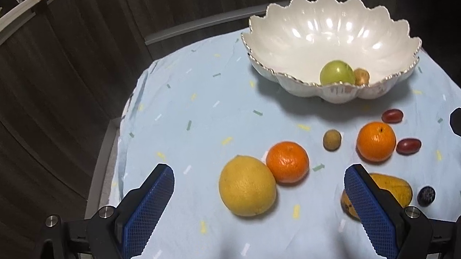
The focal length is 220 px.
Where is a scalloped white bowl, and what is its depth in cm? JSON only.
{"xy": [290, 43], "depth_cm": 40.1}
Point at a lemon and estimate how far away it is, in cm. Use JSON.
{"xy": [246, 181], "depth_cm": 18.5}
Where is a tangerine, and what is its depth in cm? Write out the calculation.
Position in the image: (286, 159)
Edges: (277, 143), (299, 180)
Apparent size = sqrt((299 - 277)^2 + (180 - 143)^2) = 43 px
True size: about 4.4 cm
Distance = focal length * true size / apparent size = 220 * 4.4 / 43 = 22.5 cm
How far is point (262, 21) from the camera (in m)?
0.383
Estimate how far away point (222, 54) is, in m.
0.423
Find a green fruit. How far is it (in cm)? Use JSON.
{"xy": [337, 71], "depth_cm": 27.1}
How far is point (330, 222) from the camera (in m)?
0.188
